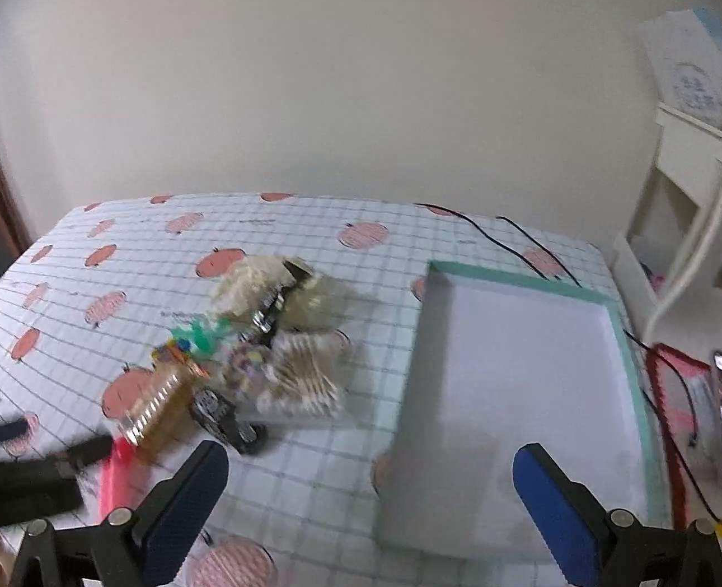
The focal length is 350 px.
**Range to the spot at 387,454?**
24.8 cm.

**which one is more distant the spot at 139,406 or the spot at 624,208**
The spot at 624,208.

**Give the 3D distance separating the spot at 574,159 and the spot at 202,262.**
62.1 cm.

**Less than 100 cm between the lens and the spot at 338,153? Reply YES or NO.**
YES.

